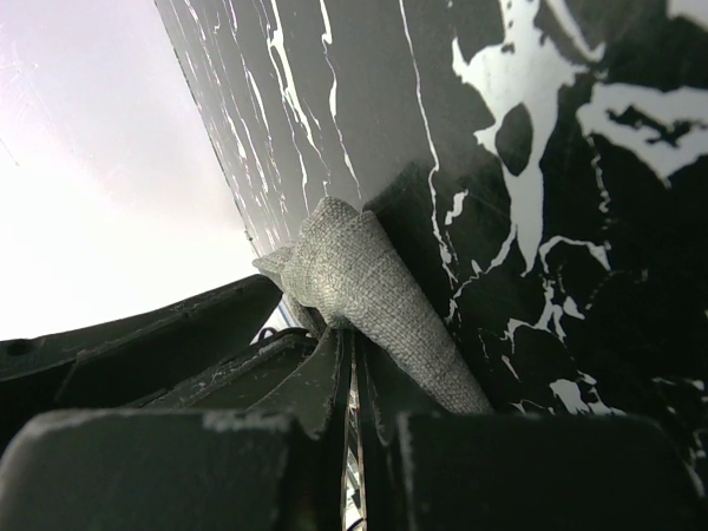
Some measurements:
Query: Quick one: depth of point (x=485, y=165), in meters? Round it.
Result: 0.07 m
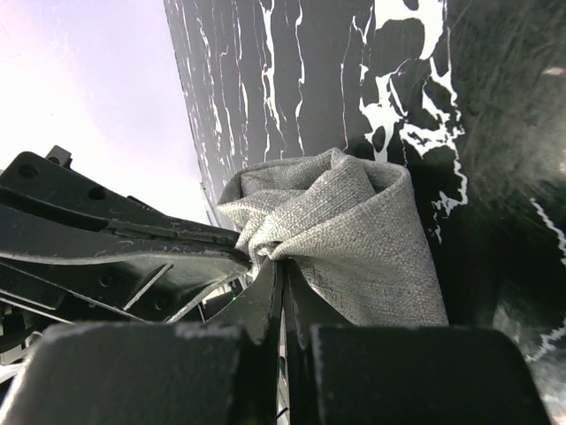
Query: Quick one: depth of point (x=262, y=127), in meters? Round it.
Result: 0.23 m
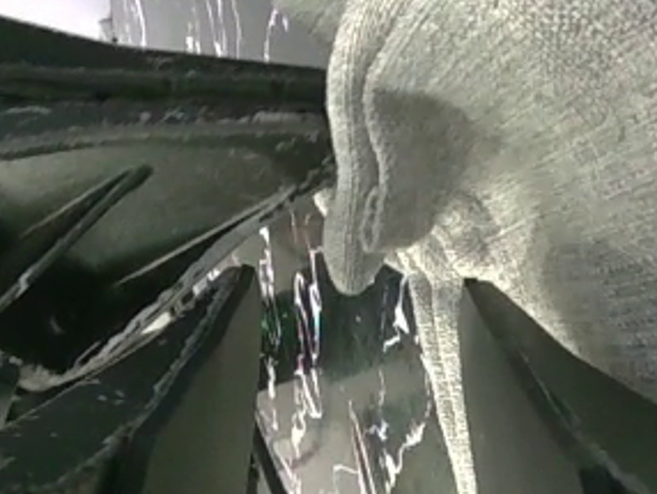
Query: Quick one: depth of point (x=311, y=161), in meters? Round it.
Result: 0.15 m
